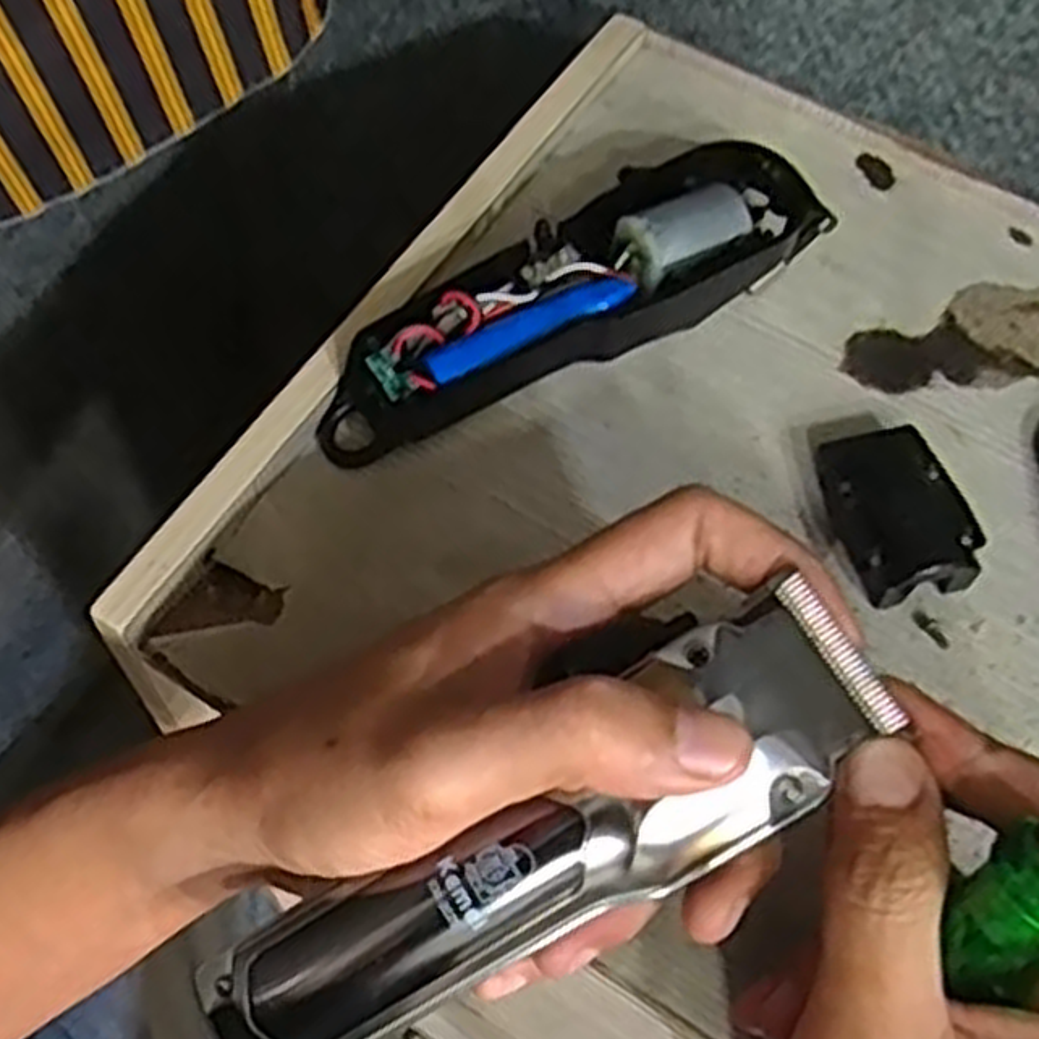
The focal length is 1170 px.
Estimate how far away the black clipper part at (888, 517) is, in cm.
35.0
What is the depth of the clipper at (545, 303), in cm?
37.0
